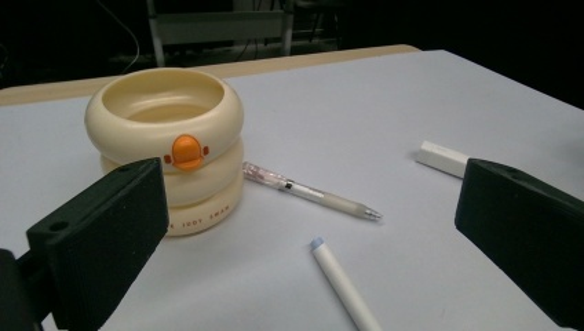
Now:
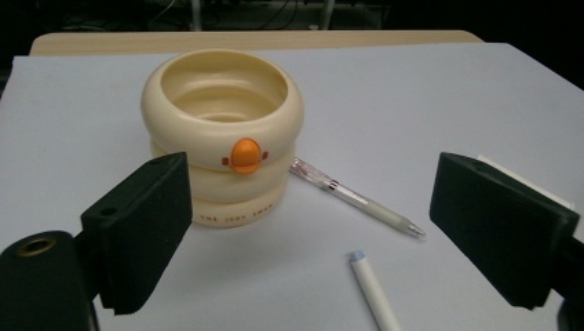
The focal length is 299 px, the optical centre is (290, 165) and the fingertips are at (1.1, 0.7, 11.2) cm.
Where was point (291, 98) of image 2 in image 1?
[228, 99]
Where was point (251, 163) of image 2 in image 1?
[192, 158]
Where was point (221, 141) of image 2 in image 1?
[161, 140]
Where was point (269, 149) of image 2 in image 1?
[209, 144]
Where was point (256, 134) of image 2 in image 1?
[195, 131]
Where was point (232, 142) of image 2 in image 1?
[171, 140]
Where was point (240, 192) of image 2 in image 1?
[190, 193]
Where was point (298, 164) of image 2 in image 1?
[253, 170]
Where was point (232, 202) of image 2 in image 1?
[185, 205]
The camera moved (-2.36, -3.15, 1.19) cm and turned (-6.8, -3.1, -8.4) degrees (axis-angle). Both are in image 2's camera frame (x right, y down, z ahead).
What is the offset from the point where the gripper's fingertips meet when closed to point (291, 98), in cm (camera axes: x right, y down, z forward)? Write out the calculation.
In image 1: (228, 99)
Lens distortion: small
With the camera's turn undone = (228, 99) rotated by (6.8, 3.1, 8.4) degrees = (256, 54)
Shift in y = 54 − 98 = -44 px
Pixels from centre = 54 − 165 = -111 px
Depth = (focal length × move down − pixels from centre × move ahead) ÷ shift = (299 × (-3.15) − (-111) × 1.19) ÷ (-44) = (-941.85 − (-132.09)) ÷ (-44) = -809.76 ÷ (-44) = 18.4 cm
Right of the camera = (x − centre x) × depth ÷ focal length = (291 − 290) × 18.4 ÷ 299 = 0.1 cm
Down from the camera = (y − centre y) × depth ÷ focal length = (98 − 165) × 18.4 ÷ 299 = -4.1 cm
From the fingertips = (right, down, depth) − fingertips = (0.1, -4.1, 18.4) − (1.1, 0.7, 11.2) = (-1.0, -4.8, 7.2) cm
Would the fingertips close on that exact spot? no
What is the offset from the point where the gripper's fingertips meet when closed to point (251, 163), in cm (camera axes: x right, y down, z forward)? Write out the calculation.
In image 1: (192, 158)
Lens distortion: small
With the camera's turn undone = (192, 158) rotated by (6.8, 3.1, 8.4) degrees = (213, 110)
Shift in y = 110 − 163 = -53 px
Pixels from centre = 110 − 165 = -55 px
Depth = (focal length × move down − pixels from centre × move ahead) ÷ shift = (299 × (-3.15) − (-55) × 1.19) ÷ (-53) = (-941.85 − (-65.45)) ÷ (-53) = -876.4 ÷ (-53) = 16.5 cm
Right of the camera = (x − centre x) × depth ÷ focal length = (251 − 290) × 16.5 ÷ 299 = -2.2 cm
Down from the camera = (y − centre y) × depth ÷ focal length = (163 − 165) × 16.5 ÷ 299 = -0.1 cm
From the fingertips = (right, down, depth) − fingertips = (-2.2, -0.1, 16.5) − (1.1, 0.7, 11.2) = (-3.3, -0.8, 5.3) cm
Would the fingertips close on that exact spot? no
